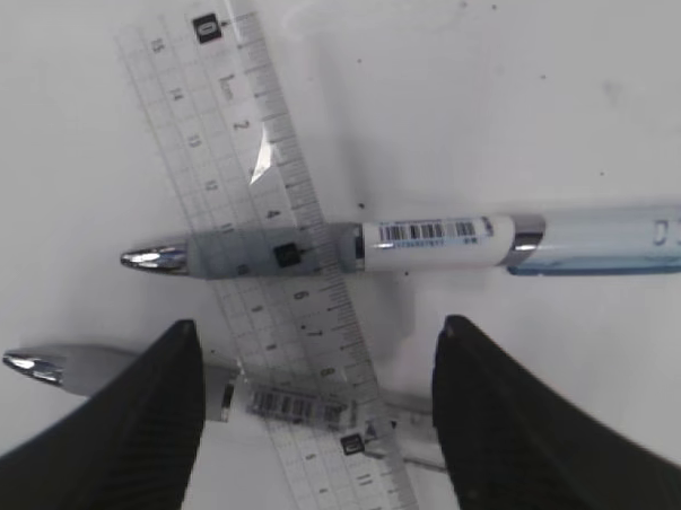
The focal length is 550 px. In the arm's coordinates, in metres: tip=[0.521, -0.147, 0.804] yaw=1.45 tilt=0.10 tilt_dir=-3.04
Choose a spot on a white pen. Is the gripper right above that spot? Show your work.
White pen: pixel (582, 242)
Going straight down, the gripper lands at: (316, 315)
Offset right in the picture ≈ 0.059 m
Offset up in the picture ≈ 0.017 m
Picture right, in the arm's axes = (cos(yaw), sin(yaw)) = (cos(1.45), sin(1.45)) = (0.121, 0.993)
Picture up, in the arm's axes = (-sin(yaw), cos(yaw)) = (-0.993, 0.121)
Move = offset right × picture right + offset up × picture up = 0.059 × (0.121, 0.993) + 0.017 × (-0.993, 0.121) = (-0.010, 0.061) m
Target = tip + move = (0.521, -0.147) + (-0.010, 0.061) = (0.511, -0.086) m
Distance to move = √((-0.010)² + 0.061²) = 0.062 m
Lined up (within 0.02 m)? 0.062 ≥ 0.02, so no
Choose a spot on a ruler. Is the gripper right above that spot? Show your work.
Ruler: pixel (198, 61)
Going straight down, the gripper lands at: (316, 315)
Offset right in the picture ≈ -0.025 m
Offset up in the picture ≈ 0.056 m
Picture right, in the arm's axes = (cos(yaw), sin(yaw)) = (cos(1.45), sin(1.45)) = (0.121, 0.993)
Picture up, in the arm's axes = (-sin(yaw), cos(yaw)) = (-0.993, 0.121)
Move = offset right × picture right + offset up × picture up = -0.025 × (0.121, 0.993) + 0.056 × (-0.993, 0.121) = (-0.059, -0.018) m
Target = tip + move = (0.521, -0.147) + (-0.059, -0.018) = (0.462, -0.165) m
Distance to move = √((-0.059)² + (-0.018)²) = 0.062 m
Lined up (within 0.02 m)? 0.062 ≥ 0.02, so no
